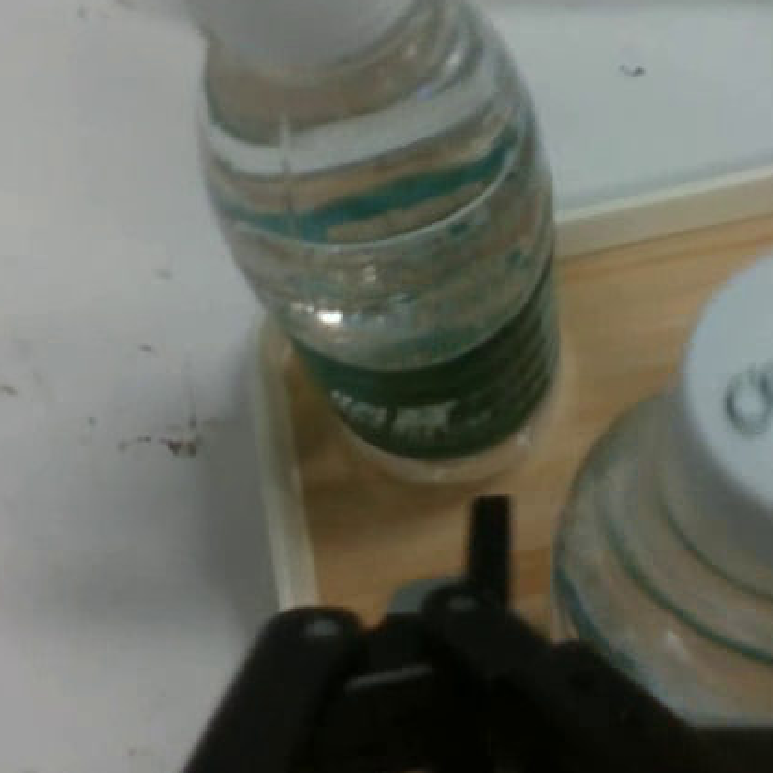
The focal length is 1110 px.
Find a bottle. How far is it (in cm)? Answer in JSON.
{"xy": [375, 157], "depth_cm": 16.5}
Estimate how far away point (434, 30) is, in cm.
15.7
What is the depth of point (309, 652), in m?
0.123
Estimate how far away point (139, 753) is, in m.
0.281
